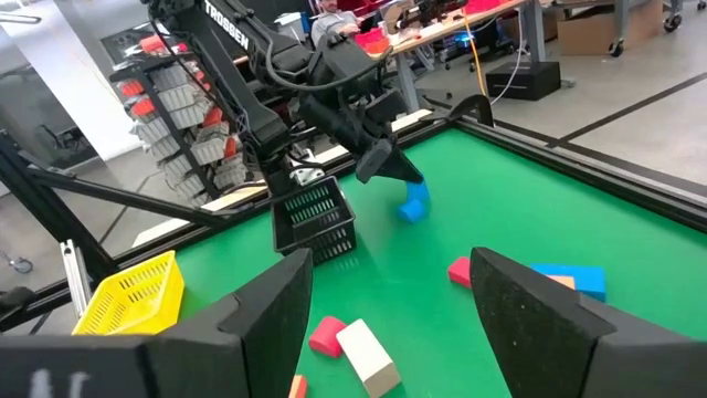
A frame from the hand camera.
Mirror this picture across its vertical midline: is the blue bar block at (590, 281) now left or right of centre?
Left.
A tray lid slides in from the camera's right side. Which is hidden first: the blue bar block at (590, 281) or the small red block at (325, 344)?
The blue bar block.
